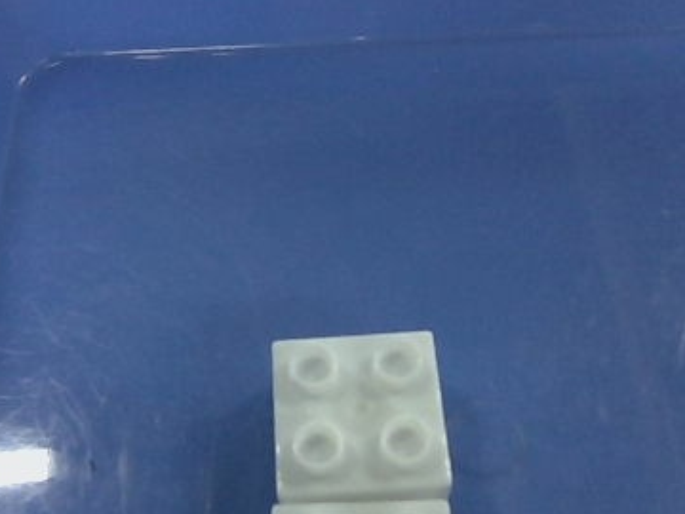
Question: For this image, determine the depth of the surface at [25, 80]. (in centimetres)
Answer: around 24.0 cm

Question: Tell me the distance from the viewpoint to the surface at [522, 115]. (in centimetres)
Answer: around 23.5 cm

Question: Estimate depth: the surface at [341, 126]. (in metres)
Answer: around 0.233 m

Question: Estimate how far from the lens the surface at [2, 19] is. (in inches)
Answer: around 9.1 in

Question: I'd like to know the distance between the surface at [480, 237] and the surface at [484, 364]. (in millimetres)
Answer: around 34 mm

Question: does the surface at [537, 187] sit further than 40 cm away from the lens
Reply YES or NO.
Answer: NO

